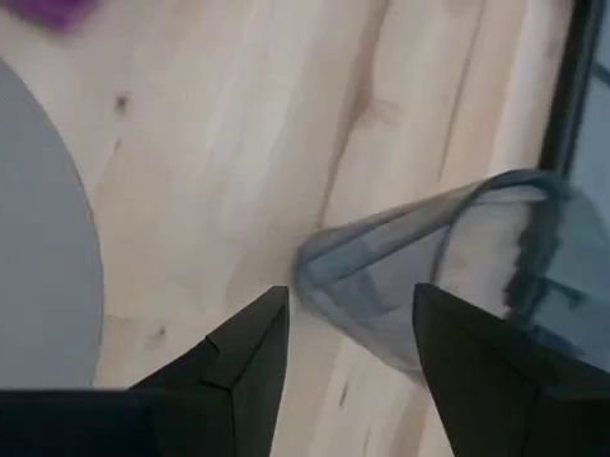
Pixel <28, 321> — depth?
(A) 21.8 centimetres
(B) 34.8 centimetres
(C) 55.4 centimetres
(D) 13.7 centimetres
(A)
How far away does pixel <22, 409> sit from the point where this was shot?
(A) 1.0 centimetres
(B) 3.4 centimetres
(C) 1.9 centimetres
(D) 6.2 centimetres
(B)
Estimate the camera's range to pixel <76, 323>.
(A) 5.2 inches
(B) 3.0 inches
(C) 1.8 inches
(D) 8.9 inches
(D)
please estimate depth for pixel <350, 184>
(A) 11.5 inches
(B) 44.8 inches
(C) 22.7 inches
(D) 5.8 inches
(A)
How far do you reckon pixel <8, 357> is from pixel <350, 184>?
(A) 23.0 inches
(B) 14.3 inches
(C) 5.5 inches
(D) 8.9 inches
(D)
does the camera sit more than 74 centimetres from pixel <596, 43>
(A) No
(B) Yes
(A)
